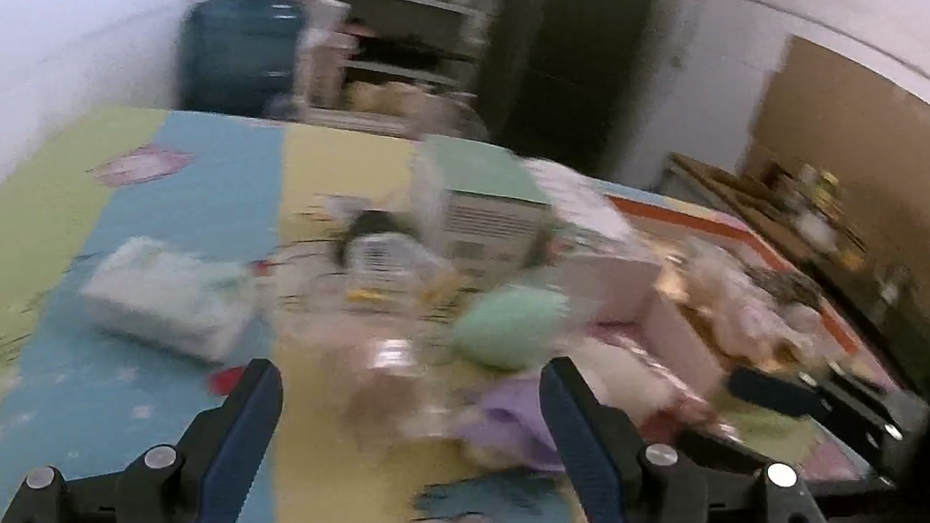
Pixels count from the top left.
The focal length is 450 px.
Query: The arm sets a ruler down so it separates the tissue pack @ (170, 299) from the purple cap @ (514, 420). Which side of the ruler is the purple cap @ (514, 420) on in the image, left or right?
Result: Right.
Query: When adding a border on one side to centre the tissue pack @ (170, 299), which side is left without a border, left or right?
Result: Right.
